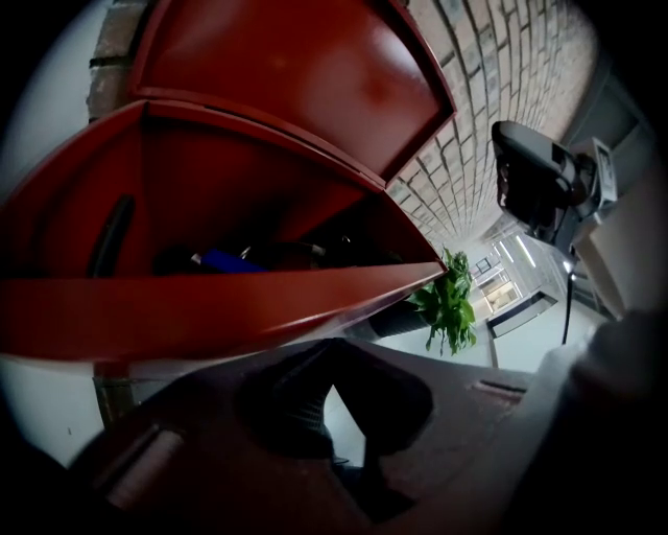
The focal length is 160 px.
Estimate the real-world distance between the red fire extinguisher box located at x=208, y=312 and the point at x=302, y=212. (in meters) 0.233m
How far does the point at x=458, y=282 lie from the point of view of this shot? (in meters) 0.571m
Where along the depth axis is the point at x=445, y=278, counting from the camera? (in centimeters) 58.3cm
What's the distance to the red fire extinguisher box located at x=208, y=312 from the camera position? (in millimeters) 32mm
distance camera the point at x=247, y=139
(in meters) 0.117m
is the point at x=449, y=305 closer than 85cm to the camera yep
